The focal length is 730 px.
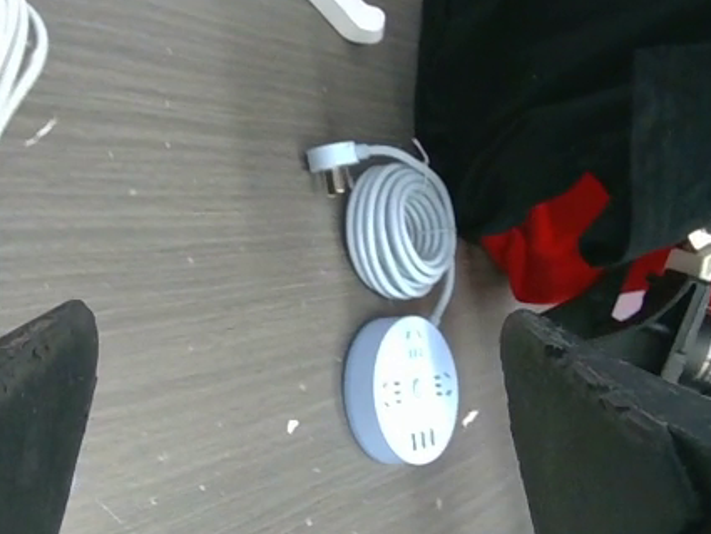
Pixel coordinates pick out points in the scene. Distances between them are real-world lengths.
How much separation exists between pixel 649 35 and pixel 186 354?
402 millimetres

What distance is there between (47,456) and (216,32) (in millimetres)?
408

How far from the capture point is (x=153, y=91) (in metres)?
0.43

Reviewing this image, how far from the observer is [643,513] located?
0.09m

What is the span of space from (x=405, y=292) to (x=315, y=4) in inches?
9.43

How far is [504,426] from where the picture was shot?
0.71 m

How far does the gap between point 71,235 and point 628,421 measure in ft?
1.09

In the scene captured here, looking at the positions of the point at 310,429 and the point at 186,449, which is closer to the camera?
the point at 186,449

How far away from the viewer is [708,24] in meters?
0.51

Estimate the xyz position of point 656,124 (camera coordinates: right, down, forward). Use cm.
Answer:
(16.7, -8.0, 40.9)

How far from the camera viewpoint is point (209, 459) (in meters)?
0.42

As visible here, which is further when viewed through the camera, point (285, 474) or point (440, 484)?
point (440, 484)

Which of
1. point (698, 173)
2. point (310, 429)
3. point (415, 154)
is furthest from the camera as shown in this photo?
point (415, 154)

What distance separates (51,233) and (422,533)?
1.230ft

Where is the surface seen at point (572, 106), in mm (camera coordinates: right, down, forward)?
(147, -110, 496)

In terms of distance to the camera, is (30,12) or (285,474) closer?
(30,12)

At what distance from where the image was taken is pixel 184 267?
427 mm

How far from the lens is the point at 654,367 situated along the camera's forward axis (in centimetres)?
48.5

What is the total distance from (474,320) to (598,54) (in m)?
0.27

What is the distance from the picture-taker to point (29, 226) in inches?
13.78

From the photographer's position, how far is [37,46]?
326 mm

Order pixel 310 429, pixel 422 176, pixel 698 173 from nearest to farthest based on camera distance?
pixel 698 173
pixel 310 429
pixel 422 176

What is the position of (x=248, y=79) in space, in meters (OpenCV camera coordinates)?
(-0.076, -0.131, 0.497)
